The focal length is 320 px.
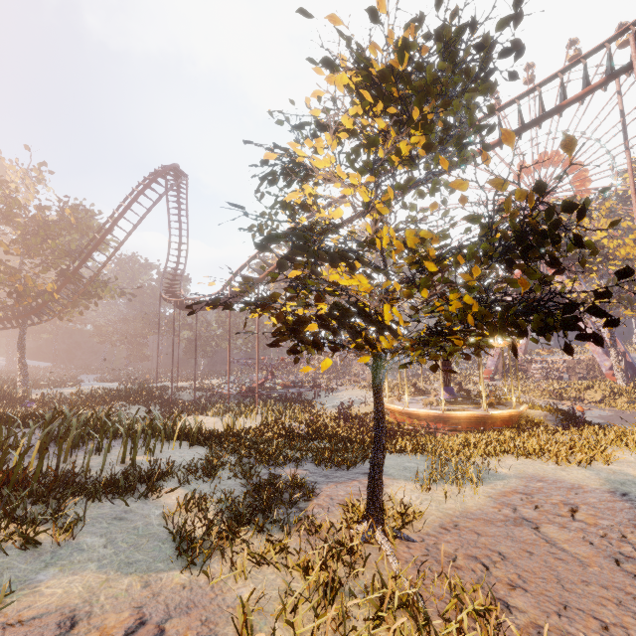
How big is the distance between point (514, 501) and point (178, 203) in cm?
4104

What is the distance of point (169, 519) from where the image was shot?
202 inches

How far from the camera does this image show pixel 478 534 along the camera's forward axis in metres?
5.24

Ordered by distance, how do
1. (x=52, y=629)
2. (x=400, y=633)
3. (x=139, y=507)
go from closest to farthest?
(x=52, y=629)
(x=400, y=633)
(x=139, y=507)

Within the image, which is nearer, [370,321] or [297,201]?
[370,321]

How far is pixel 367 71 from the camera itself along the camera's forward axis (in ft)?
12.9

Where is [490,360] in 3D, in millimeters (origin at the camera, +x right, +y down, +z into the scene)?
(26008, 6371, 47969)

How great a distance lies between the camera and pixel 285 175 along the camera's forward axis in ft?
17.0

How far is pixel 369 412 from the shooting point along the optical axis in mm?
22422

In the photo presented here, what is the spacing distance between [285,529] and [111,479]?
4.03 m

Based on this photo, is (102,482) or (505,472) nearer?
(102,482)

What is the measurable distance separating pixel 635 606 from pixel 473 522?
2.15 m

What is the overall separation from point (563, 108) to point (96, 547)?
2185cm

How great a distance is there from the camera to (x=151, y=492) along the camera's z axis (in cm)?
595

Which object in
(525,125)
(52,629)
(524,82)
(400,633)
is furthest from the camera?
(524,82)

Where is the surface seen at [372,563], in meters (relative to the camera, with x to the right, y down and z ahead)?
(0.75, 3.42, 4.42)

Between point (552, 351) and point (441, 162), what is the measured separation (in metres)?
53.0

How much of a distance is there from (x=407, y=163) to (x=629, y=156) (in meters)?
16.8

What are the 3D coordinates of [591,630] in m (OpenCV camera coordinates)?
(2.91, 3.32, 3.38)

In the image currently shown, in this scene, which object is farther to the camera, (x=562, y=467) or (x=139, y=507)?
(x=562, y=467)

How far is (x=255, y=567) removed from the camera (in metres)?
4.11

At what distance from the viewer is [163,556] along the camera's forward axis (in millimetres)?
4098

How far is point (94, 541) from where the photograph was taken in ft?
13.8
